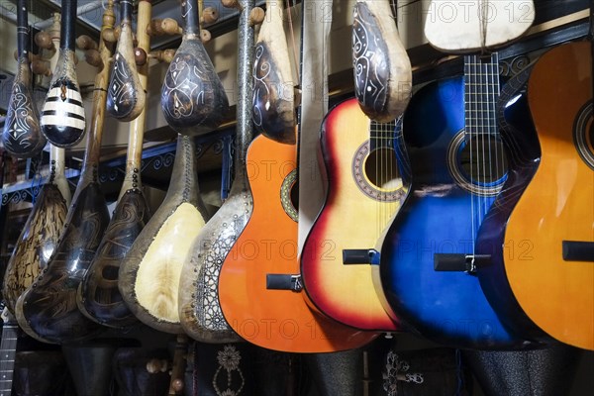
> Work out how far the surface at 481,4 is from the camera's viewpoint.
1.49 m.
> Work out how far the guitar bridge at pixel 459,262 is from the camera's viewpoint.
1.65 m.
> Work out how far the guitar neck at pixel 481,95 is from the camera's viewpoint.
1.76 m.
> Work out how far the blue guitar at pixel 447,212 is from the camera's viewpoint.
1.69 m.
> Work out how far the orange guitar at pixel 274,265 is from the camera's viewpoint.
1.91 m.
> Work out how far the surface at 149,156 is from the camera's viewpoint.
2.69 m.
